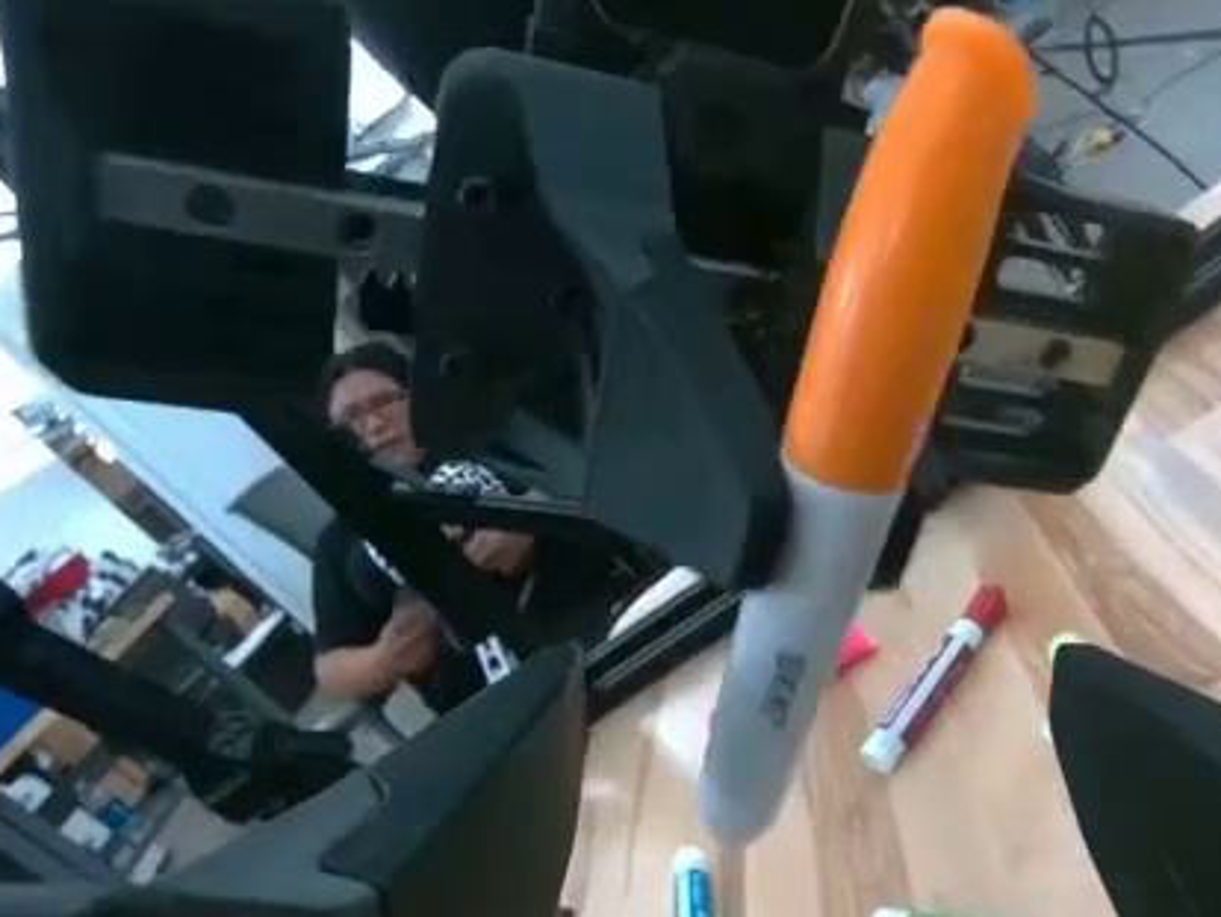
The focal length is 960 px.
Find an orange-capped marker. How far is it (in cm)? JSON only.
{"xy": [930, 193], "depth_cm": 7.4}
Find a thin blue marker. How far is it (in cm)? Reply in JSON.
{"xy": [685, 871], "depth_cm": 50.4}
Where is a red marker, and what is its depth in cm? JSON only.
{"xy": [903, 726], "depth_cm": 48.4}
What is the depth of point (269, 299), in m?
0.150
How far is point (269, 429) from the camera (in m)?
0.636
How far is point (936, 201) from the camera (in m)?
0.074
